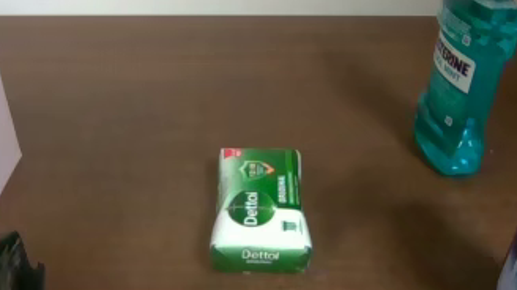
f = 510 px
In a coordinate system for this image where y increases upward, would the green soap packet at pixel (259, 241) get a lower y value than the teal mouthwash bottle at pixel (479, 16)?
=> yes
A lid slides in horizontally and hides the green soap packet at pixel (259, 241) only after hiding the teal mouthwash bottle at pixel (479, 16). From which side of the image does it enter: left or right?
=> right
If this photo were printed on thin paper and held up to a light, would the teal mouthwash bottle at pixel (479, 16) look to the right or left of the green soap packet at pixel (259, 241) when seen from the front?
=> right
